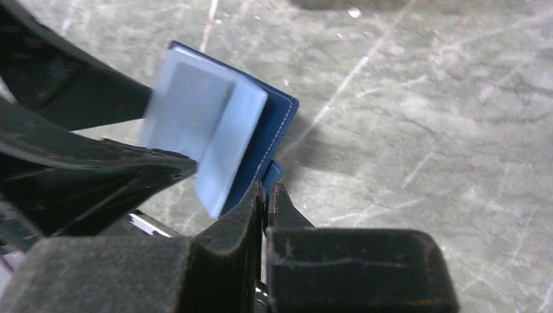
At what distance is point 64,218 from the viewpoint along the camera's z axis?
0.13 metres

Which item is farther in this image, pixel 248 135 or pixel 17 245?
pixel 248 135

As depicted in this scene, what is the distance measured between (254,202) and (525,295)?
186 mm

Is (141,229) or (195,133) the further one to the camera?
(141,229)

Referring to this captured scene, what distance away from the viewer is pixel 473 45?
0.570 feet

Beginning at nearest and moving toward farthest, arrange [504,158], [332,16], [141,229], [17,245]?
[17,245] → [504,158] → [332,16] → [141,229]

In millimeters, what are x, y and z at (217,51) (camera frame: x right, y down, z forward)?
(-54, -88, 239)

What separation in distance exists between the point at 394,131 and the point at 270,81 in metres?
0.10

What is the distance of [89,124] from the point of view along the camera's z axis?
180mm

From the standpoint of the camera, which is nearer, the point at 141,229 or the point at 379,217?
the point at 379,217

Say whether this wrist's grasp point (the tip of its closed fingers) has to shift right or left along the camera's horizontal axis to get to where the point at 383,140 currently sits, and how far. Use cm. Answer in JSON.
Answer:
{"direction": "right", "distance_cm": 7.6}

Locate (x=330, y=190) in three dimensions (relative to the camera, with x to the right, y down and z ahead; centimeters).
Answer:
(3.7, 2.7, 21.3)

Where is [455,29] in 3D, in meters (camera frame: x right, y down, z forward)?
(0.110, -0.079, 0.176)

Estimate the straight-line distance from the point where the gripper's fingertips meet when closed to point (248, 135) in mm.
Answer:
45

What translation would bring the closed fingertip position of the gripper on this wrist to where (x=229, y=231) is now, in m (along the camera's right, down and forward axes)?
(-0.009, 0.004, -0.066)

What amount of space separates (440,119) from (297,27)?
0.399ft

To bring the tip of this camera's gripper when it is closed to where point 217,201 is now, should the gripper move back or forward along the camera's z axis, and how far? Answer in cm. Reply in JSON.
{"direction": "forward", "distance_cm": 4.2}

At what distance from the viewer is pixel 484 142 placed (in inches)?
6.90

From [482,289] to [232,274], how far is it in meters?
0.20

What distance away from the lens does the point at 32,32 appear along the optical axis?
0.13 meters

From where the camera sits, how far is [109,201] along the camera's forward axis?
146mm

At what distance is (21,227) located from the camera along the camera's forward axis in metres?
0.11

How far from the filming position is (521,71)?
6.54 inches

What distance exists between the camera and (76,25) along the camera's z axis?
0.30 m

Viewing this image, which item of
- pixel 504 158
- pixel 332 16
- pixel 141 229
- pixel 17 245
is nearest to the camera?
pixel 17 245

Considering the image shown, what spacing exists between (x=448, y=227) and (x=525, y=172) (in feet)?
0.18

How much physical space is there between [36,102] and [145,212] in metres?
0.16
